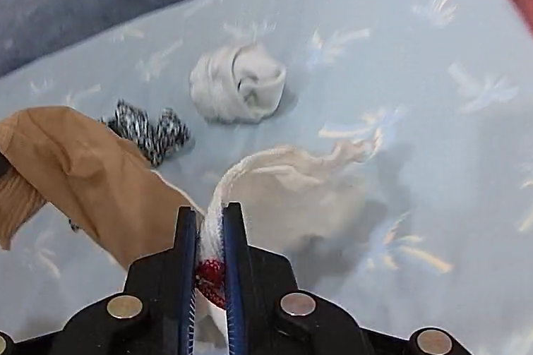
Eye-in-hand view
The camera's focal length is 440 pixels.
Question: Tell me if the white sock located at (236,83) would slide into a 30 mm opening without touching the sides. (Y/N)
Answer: N

